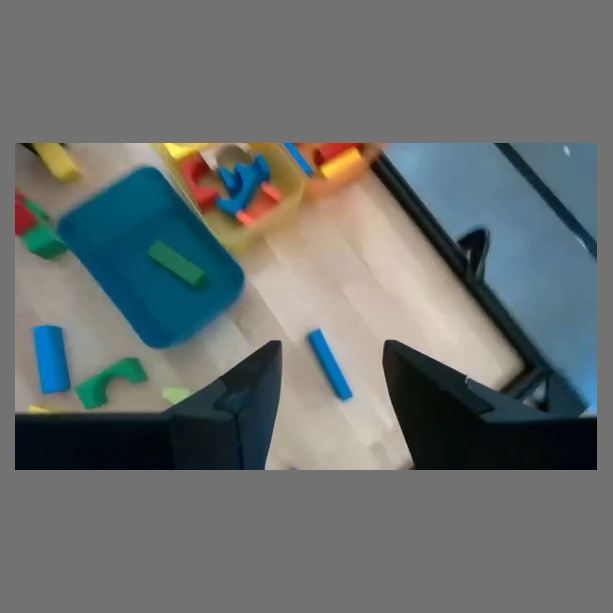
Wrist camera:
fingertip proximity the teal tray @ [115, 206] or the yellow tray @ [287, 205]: The yellow tray
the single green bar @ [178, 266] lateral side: Left
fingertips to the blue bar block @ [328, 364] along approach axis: 21.5 centimeters
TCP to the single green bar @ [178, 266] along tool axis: 26.6 centimeters
